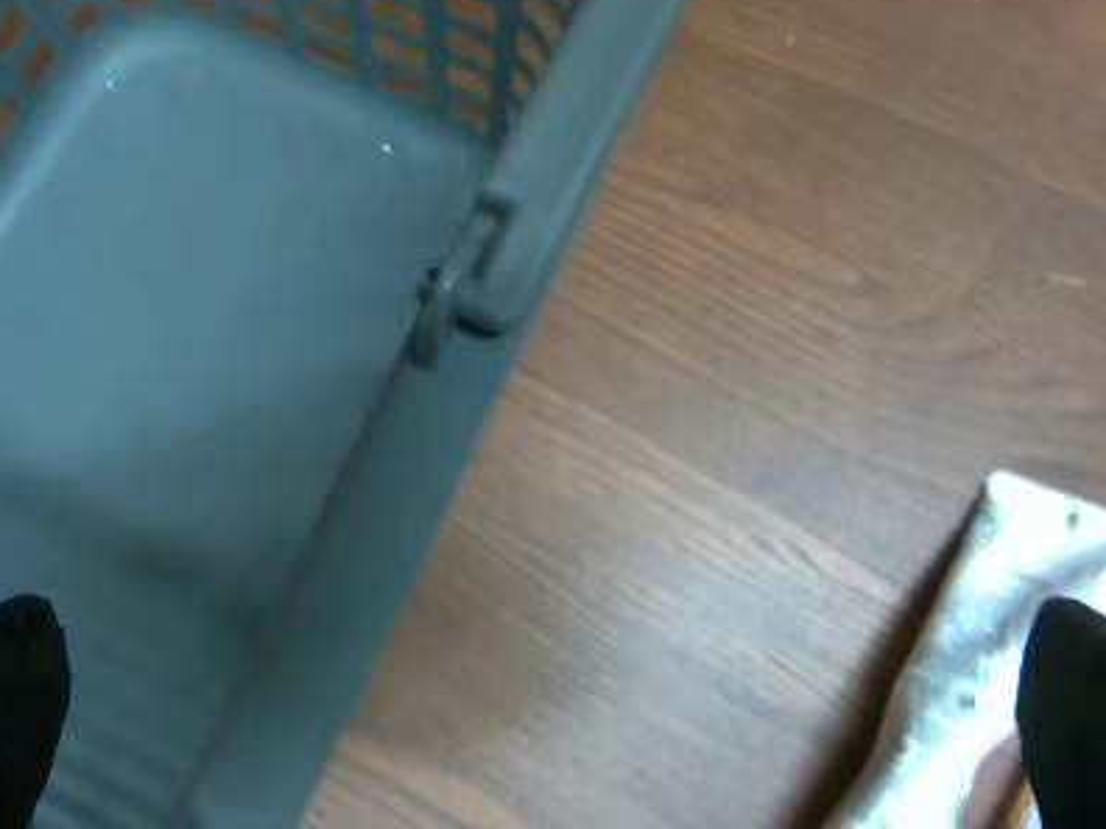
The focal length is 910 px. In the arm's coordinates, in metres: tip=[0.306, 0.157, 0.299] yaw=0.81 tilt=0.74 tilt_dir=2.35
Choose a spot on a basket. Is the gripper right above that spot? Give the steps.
Basket: pixel (132, 104)
Where the gripper would land: (510, 610)
Gap right in the image: about -0.181 m
Gap up in the image: about 0.224 m
Image right, in the arm's axes = (cos(yaw), sin(yaw)) = (cos(0.81), sin(0.81)) = (0.689, 0.724)
Image up, in the arm's axes = (-sin(yaw), cos(yaw)) = (-0.724, 0.689)
Move = gap right * image right + gap up * image up = -0.181 * (0.689, 0.724) + 0.224 * (-0.724, 0.689) = (-0.287, 0.023) m
Target = tip + move = (0.306, 0.157) + (-0.287, 0.023) = (0.019, 0.180) m
Length of the move = sqrt((-0.287)^2 + 0.023^2) = 0.288 m
Lined up (within 0.02 m)? 0.288 >= 0.02, so no
